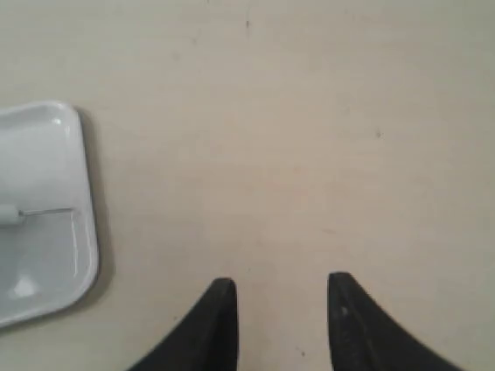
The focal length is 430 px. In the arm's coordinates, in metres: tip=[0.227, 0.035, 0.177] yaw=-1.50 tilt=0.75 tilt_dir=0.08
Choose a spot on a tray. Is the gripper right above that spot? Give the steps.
Tray: pixel (44, 175)
Spot straight below the gripper: (276, 347)
Offset right in the image ≈ -0.189 m
Offset up in the image ≈ 0.130 m
Image right, in the arm's axes = (cos(yaw), sin(yaw)) = (cos(-1.50), sin(-1.50)) = (0.071, -0.997)
Image up, in the arm's axes = (-sin(yaw), cos(yaw)) = (0.997, 0.071)
Move = offset right * image right + offset up * image up = -0.189 * (0.071, -0.997) + 0.130 * (0.997, 0.071) = (0.116, 0.198) m
New position = tip + move = (0.227, 0.035) + (0.116, 0.198) = (0.343, 0.233) m
Length of the move = sqrt(0.116^2 + 0.198^2) = 0.229 m
Lined up (within 0.02 m)? 0.229 >= 0.02, so no
